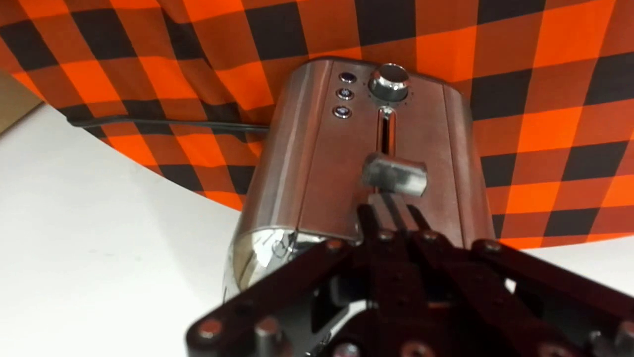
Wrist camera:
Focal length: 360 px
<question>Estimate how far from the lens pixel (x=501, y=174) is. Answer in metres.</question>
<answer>About 0.325m from the camera.</answer>
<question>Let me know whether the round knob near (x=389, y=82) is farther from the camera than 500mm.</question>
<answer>no</answer>
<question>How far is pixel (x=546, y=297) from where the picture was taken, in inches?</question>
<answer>That's 4.2in.</answer>
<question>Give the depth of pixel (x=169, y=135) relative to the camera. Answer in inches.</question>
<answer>14.2in from the camera.</answer>
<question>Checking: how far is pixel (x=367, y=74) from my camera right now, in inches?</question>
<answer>9.7in or so.</answer>
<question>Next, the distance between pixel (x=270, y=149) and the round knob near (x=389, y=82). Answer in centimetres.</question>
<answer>Around 8.6cm, point to point.</answer>
